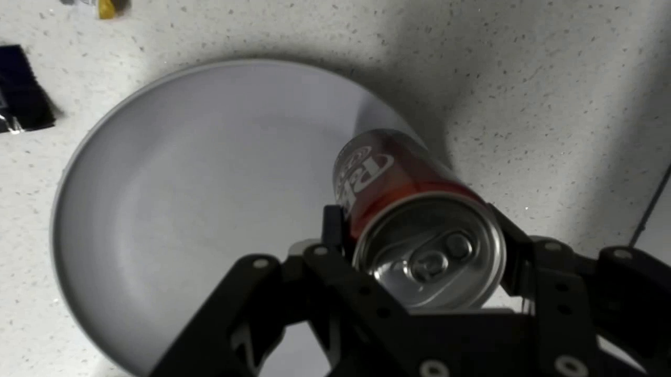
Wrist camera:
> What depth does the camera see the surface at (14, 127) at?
About 0.210 metres.
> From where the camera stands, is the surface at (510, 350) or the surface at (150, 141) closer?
The surface at (510, 350).
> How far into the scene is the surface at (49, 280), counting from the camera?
About 0.260 metres.
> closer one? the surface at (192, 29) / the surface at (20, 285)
The surface at (192, 29).
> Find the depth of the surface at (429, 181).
About 0.139 metres.
